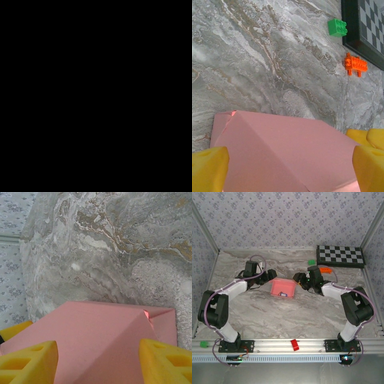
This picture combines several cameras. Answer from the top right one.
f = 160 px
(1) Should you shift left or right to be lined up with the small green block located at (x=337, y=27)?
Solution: Right
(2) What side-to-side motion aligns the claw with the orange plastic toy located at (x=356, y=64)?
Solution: 17.1 cm right
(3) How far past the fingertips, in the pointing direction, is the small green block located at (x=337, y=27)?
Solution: 31.3 cm
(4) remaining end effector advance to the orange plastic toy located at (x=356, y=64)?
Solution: 33.3 cm
